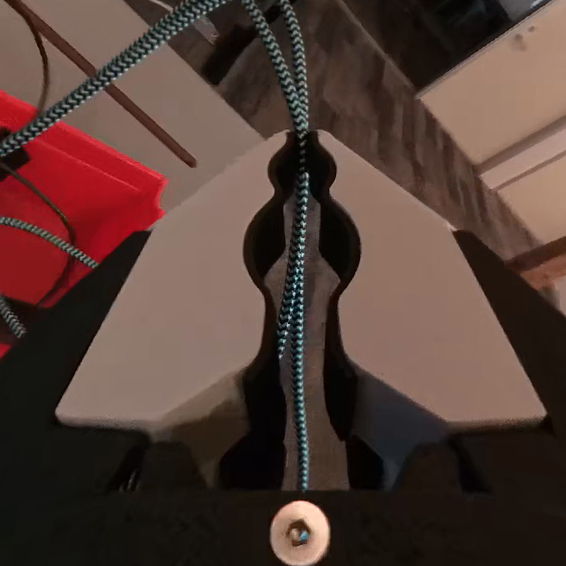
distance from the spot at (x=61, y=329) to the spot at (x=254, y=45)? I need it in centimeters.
262.5 centimeters
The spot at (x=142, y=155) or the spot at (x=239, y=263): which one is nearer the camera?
the spot at (x=239, y=263)
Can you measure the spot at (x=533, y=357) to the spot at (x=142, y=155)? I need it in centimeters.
58.8 centimeters
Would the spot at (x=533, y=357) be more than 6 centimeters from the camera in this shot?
yes
